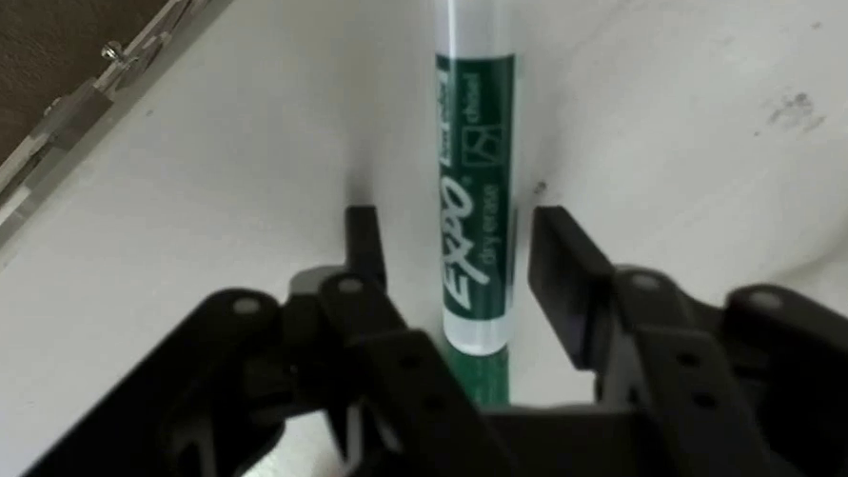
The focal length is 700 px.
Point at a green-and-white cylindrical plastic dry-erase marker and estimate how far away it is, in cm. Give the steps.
Pixel: (474, 59)
Endpoints: (439, 161), (514, 159)
Size in pixels = sqrt((514 - 439)^2 + (161 - 159)^2) = 75 px
Real size: about 1.6 cm
Distance from the camera = focal length * real size / size in pixels = 700 * 1.6 / 75 = 14.9 cm
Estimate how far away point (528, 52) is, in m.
0.157
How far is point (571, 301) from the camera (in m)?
0.141
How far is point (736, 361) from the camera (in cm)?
11.5
